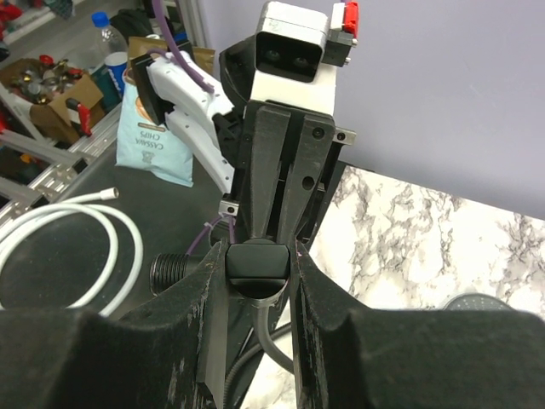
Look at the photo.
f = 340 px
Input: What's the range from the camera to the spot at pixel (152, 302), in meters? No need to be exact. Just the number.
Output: 0.09
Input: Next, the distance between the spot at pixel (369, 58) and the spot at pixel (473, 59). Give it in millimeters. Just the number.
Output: 158
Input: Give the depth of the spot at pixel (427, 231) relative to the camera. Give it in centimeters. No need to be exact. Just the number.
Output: 62
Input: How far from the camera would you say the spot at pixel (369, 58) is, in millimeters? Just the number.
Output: 565
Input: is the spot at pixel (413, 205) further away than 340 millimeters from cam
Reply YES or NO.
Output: YES.
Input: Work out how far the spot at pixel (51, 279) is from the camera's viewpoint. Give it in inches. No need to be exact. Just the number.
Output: 23
